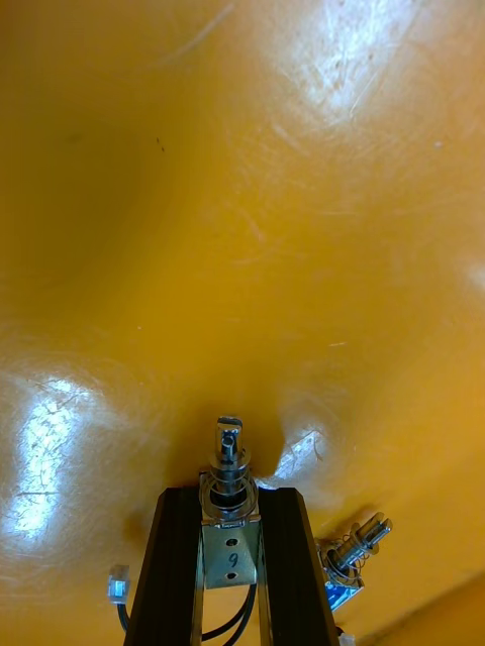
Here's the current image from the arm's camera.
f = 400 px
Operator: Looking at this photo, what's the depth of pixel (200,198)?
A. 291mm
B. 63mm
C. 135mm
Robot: B
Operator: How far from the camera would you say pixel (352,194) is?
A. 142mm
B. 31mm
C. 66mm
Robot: C
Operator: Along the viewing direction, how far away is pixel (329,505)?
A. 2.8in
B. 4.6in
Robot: B
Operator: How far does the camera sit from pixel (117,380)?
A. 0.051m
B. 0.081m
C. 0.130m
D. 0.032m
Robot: B
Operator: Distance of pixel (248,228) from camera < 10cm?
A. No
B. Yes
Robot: B
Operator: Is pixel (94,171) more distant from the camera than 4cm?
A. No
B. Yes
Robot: B
